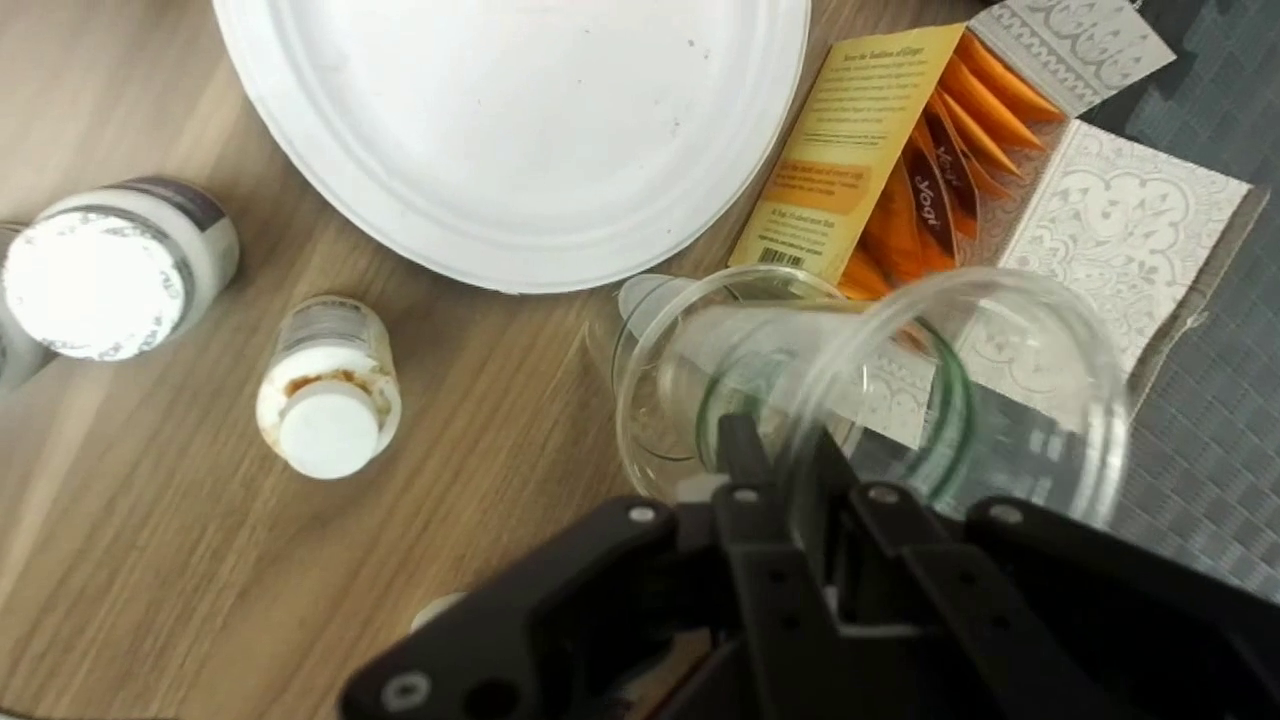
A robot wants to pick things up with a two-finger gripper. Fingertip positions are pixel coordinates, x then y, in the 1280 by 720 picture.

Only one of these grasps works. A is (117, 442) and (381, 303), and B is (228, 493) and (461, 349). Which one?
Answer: B

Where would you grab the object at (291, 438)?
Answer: [[221, 380], [433, 396]]

